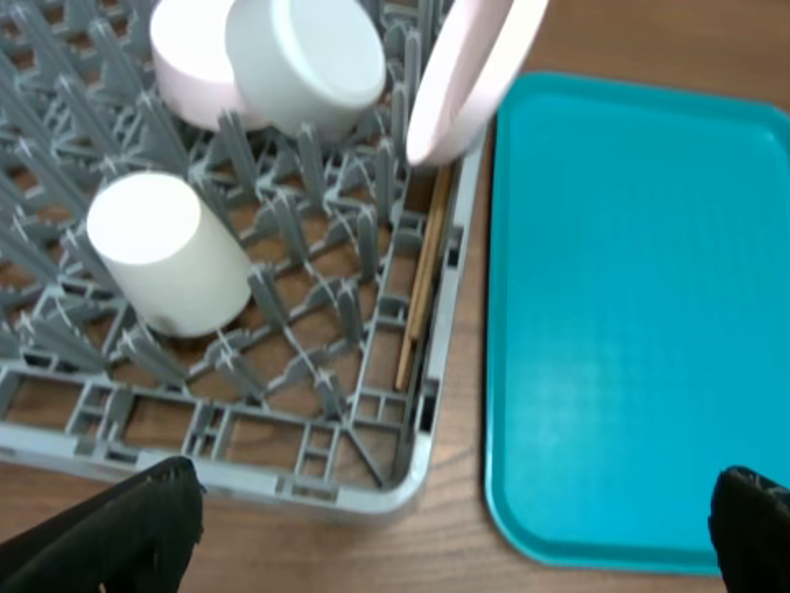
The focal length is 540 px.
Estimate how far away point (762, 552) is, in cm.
8.1
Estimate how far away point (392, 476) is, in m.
0.341
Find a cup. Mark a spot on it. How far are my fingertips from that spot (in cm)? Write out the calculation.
Where the fingertips would meet: at (453, 487), depth ≈ 9.5 cm
Cup: at (178, 264), depth ≈ 28.4 cm
Ahead = object depth − fingertip depth = 28.4 − 9.5 = 18.9 cm
Right of the fingertips ≈ -14.9 cm
Down from the fingertips ≈ -5.2 cm
Straight-line distance = √(ahead² + right² + down²) = √(18.9² + (-14.9)² + (-5.2)²) = 24.6 cm
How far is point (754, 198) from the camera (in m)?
0.487
